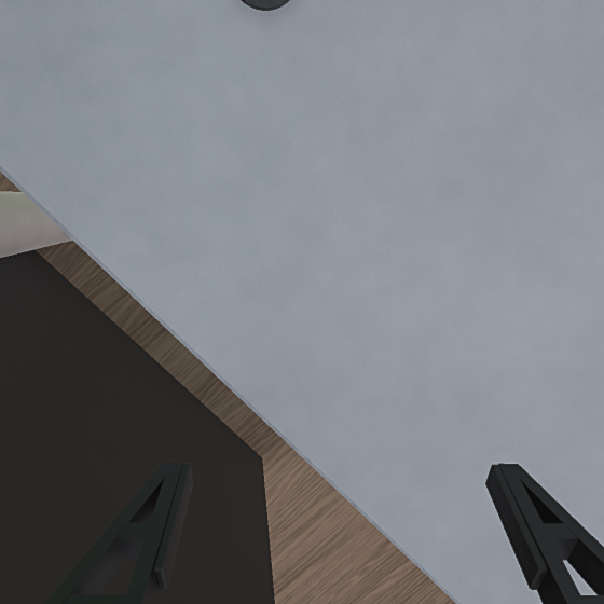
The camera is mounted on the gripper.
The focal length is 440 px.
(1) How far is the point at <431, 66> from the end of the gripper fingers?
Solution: About 13.4 cm.
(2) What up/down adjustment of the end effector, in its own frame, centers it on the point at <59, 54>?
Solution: It's 8.4 cm up.
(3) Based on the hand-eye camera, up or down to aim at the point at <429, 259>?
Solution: Up, in the image.
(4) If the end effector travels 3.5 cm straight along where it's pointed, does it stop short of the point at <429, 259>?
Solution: Yes
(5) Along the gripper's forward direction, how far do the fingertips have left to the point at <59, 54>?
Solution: I'd say 8.6 cm.
